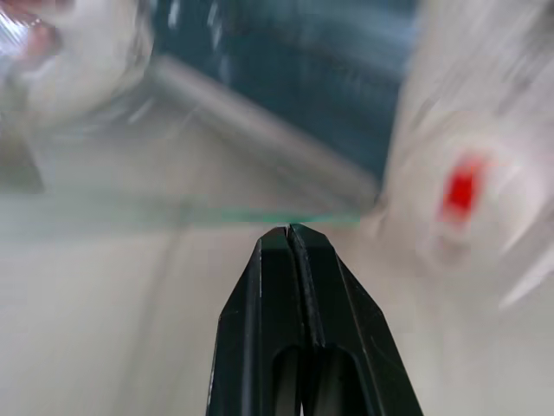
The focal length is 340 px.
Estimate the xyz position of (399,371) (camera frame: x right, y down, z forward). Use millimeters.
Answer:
(22, 28, 57)

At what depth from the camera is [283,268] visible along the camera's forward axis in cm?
7.1

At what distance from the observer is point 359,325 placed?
2.41 inches

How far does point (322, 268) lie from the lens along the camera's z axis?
71 millimetres

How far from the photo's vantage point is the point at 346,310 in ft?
0.206

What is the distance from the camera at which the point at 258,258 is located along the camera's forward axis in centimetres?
7.5

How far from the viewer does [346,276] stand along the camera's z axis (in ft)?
0.235

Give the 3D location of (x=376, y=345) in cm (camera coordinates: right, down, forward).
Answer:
(1.8, 2.4, 5.9)

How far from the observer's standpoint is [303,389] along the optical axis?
63 mm

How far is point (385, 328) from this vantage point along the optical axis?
0.063 meters

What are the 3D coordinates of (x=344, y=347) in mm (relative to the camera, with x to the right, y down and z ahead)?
(12, 23, 57)

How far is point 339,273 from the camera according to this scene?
0.230 feet
